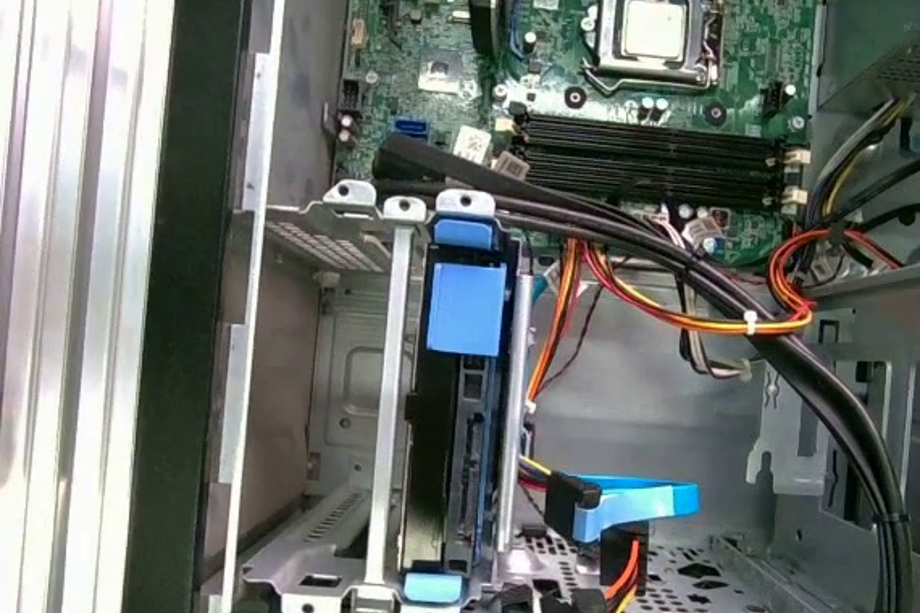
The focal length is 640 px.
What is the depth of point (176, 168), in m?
0.170
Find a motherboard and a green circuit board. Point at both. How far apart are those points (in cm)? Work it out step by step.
Motherboard: pixel (636, 86), depth ≈ 33.3 cm
Green circuit board: pixel (769, 10), depth ≈ 33.9 cm
Difference across the image ≈ 8.5 cm
Depth difference = 33.9 − 33.3 = 0.6 cm
Total distance = √(difference across the image² + depth difference²) = √(8.5² + 0.6²) = 8.5 cm
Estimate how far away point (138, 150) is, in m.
0.342
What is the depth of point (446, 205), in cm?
18.9
